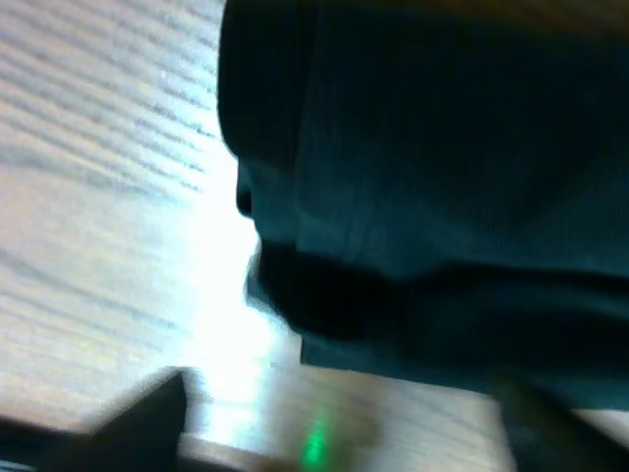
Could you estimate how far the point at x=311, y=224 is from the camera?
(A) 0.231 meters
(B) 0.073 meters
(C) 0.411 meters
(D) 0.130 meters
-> D
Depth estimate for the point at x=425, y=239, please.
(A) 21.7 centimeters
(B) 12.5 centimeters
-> B
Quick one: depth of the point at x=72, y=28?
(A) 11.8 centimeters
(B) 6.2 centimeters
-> A
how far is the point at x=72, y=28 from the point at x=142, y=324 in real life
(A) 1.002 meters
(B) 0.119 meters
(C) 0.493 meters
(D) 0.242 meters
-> B
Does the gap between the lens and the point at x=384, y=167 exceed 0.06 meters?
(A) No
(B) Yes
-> B
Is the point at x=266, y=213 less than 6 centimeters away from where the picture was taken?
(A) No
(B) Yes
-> A
